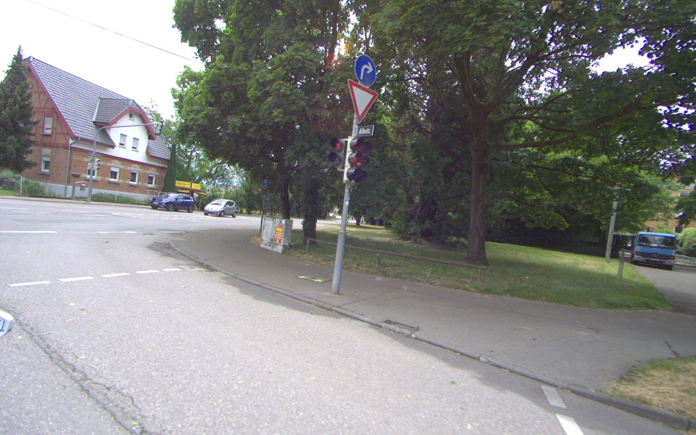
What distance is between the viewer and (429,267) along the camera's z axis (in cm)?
1155

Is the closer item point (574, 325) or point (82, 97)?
point (574, 325)

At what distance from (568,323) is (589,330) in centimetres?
36

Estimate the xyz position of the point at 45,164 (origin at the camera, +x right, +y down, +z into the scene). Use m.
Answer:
(-24.73, -4.91, 29.05)

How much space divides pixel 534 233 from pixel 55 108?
45.1 meters

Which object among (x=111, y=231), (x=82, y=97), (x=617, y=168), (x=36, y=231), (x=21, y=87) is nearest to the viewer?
(x=36, y=231)

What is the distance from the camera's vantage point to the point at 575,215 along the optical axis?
3780cm

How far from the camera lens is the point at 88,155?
83.7 ft

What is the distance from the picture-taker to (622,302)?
925cm

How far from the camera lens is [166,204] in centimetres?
2953

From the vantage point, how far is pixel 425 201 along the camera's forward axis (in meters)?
23.7

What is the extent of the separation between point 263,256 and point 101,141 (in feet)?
89.1

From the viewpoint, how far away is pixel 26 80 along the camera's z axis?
2651 cm

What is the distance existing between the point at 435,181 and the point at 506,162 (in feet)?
10.7

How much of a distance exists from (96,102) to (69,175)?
8502mm

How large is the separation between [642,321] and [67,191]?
35303 millimetres

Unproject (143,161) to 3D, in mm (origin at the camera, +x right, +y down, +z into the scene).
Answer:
(-20010, -6143, 34724)

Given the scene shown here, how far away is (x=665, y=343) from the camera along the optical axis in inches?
233

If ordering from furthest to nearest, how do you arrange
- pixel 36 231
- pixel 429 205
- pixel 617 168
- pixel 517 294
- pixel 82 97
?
pixel 82 97
pixel 429 205
pixel 617 168
pixel 36 231
pixel 517 294

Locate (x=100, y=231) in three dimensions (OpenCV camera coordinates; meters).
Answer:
(-8.76, 0.16, 12.61)

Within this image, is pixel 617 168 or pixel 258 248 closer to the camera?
pixel 258 248

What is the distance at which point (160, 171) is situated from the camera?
37074mm
